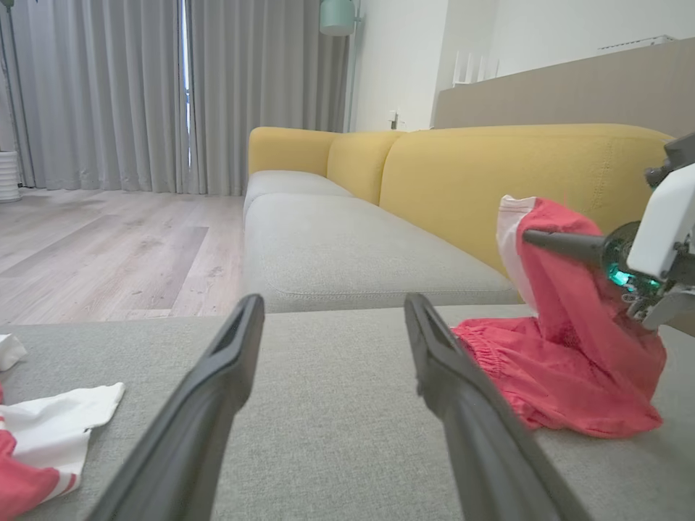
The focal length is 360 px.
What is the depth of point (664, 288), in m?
0.217
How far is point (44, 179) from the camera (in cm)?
310.6
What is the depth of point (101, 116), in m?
3.046
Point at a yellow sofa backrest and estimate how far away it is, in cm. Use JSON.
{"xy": [520, 167], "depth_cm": 82.3}
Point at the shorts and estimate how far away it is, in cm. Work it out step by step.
Location: (564, 362)
Edges: (496, 228), (615, 438)
Size in the image = √((615 - 496)² + (438 - 228)²) = 241 px
Actual size ≈ 20.6 cm
Depth = focal length · actual size / size in the image = 360 · 20.6 / 241 = 30.8 cm
